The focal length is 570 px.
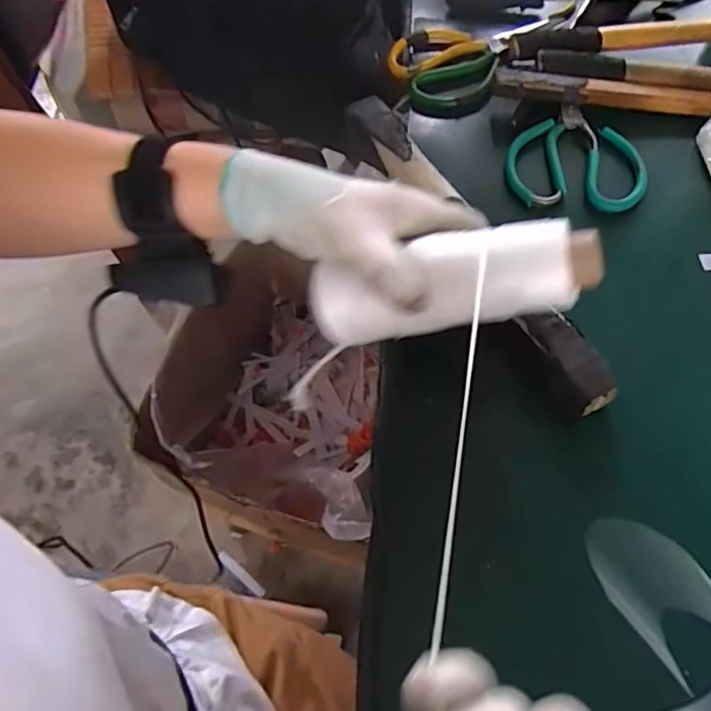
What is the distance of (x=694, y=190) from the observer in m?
0.452

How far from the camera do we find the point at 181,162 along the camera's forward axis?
0.354 metres

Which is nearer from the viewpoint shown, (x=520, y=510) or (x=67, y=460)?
(x=520, y=510)

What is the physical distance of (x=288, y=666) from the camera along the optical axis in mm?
477

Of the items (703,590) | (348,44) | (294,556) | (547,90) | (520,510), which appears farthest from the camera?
(294,556)

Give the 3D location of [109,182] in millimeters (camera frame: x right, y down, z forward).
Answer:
(-140, -104, 364)

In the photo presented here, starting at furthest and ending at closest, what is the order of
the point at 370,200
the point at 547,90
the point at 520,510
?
the point at 547,90
the point at 520,510
the point at 370,200

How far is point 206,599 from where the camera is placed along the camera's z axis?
52.0cm

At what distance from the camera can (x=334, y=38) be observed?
85.2 cm

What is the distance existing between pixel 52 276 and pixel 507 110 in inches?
49.90

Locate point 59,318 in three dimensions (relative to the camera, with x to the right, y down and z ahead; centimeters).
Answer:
(-63.1, -8.8, 139.0)

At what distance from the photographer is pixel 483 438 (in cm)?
39.5

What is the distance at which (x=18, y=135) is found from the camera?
1.166 ft

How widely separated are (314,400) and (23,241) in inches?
23.21

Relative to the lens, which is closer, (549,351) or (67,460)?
(549,351)

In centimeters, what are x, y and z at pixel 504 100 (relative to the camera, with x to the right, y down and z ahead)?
(14.2, -23.9, 50.7)

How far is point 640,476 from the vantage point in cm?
36.2

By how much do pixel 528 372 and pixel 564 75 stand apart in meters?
0.302

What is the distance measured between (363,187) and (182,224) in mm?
115

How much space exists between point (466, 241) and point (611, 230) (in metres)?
0.186

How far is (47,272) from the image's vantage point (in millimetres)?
1469

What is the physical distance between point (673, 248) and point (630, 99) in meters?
0.168

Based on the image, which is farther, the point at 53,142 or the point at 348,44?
the point at 348,44
